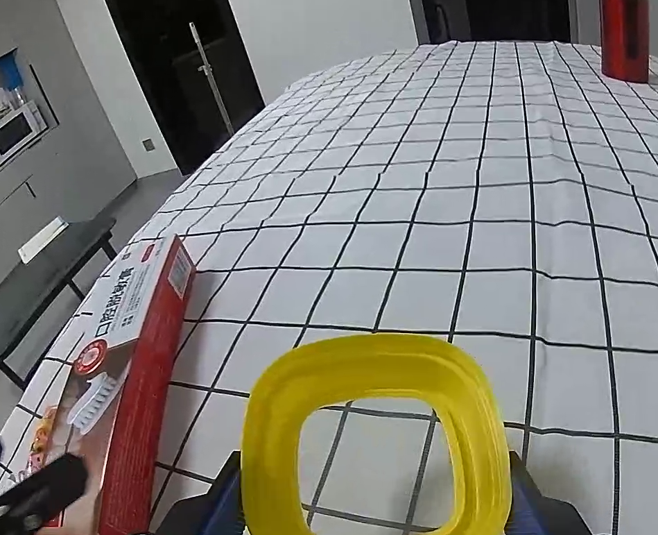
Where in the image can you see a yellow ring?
(371, 458)

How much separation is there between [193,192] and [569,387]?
0.39 m

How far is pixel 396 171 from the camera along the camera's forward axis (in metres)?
0.34

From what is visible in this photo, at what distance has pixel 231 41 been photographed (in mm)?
2137

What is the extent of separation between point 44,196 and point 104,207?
1.739 ft

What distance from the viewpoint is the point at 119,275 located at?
0.883ft

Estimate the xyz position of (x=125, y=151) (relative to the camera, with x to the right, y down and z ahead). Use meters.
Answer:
(-1.524, -0.935, 2.883)

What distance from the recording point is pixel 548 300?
7.54 inches

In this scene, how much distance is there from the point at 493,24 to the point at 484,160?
328.9cm

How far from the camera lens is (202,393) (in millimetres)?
211

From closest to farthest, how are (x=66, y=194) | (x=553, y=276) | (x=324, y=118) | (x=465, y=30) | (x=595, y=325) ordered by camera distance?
(x=595, y=325) < (x=553, y=276) < (x=324, y=118) < (x=66, y=194) < (x=465, y=30)

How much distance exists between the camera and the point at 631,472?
11.6 cm

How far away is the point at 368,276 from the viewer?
24.4 cm

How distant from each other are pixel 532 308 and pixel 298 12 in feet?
7.22

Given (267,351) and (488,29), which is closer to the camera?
(267,351)

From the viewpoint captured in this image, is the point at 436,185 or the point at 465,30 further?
the point at 465,30

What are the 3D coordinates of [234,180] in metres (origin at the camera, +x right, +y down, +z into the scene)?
(-0.097, -0.092, 0.427)

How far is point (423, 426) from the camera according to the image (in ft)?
0.53
